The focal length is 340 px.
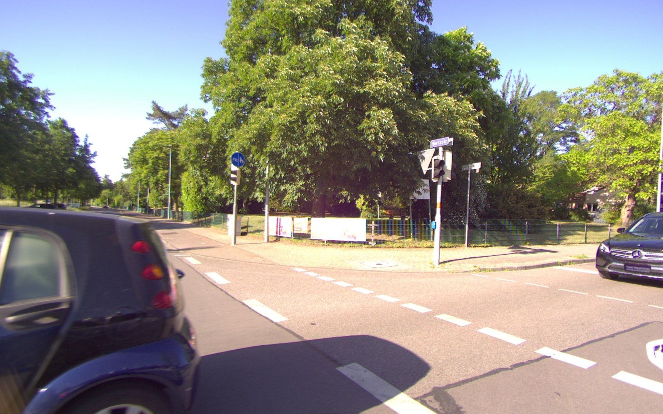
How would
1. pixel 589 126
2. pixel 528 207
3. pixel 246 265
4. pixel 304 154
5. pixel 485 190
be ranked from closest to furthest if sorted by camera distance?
pixel 246 265
pixel 304 154
pixel 528 207
pixel 485 190
pixel 589 126

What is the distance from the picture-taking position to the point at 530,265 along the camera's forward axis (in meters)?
9.48

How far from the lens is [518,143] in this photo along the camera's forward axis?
1138 inches

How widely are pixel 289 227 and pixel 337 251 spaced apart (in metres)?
3.99

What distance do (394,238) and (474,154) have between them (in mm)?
5306

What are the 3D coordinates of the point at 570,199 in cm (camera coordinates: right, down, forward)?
(3792, -157, 5445)

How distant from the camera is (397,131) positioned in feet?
38.3

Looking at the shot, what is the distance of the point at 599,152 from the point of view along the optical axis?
82.6 ft

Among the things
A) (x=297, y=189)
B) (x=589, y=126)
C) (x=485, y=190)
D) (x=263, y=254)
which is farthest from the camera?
(x=589, y=126)

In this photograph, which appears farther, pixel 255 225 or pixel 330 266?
pixel 255 225

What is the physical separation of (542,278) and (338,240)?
6938 millimetres

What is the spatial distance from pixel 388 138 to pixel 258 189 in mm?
8962

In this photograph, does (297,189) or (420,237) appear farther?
(297,189)

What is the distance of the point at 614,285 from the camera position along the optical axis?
6981mm

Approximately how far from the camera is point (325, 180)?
1360 centimetres

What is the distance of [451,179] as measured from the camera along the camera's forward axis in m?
15.2

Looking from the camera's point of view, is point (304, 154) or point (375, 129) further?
point (304, 154)

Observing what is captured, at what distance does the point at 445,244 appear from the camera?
493 inches

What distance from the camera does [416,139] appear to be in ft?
40.9

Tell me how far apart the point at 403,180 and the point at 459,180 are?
4.34 metres

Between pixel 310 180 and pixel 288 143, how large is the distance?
4.22 meters

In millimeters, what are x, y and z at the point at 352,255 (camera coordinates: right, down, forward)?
(578, 1354, 10510)

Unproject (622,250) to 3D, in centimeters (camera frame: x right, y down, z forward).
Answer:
(666, 91, 786)
